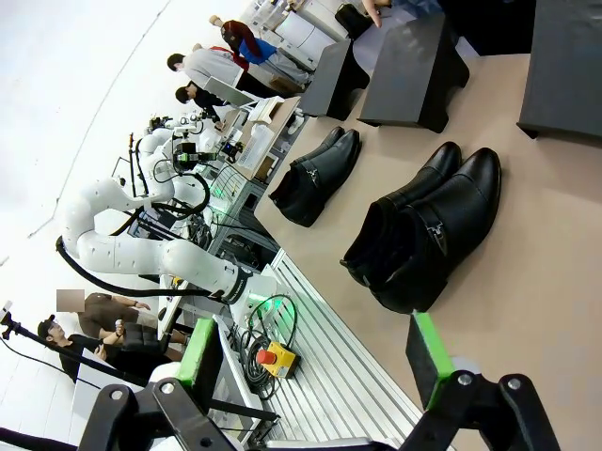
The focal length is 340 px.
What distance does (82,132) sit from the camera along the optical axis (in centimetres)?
312.7

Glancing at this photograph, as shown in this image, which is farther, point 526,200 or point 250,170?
point 250,170

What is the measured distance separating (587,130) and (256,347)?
1.00m

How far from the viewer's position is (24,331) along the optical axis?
46.5cm

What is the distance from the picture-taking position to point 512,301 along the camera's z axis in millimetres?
350

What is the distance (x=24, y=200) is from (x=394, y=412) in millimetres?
4316

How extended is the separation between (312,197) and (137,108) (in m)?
3.35

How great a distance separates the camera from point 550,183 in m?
0.36

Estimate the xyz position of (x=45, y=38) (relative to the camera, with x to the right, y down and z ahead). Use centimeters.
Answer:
(-283.4, -215.1, 251.9)

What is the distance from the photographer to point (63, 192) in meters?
3.25

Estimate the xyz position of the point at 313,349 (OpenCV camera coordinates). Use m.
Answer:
(0.031, 0.302, 0.835)

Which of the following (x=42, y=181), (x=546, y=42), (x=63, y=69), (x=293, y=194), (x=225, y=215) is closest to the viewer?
(x=546, y=42)

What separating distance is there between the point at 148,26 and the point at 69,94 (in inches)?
45.24

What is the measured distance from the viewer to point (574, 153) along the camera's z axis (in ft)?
1.10

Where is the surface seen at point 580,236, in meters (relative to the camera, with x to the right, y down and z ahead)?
(0.324, 0.005, 0.300)

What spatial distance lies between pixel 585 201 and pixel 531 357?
19.7 centimetres

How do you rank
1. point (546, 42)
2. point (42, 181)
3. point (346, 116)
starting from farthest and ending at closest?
point (42, 181) > point (346, 116) > point (546, 42)

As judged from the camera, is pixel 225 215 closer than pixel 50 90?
Yes

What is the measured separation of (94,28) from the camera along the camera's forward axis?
2.74 m

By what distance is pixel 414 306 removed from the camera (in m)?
0.44

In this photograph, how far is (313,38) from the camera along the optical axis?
343.4 centimetres

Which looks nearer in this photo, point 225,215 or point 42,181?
point 225,215

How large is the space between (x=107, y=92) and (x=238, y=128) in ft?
5.78
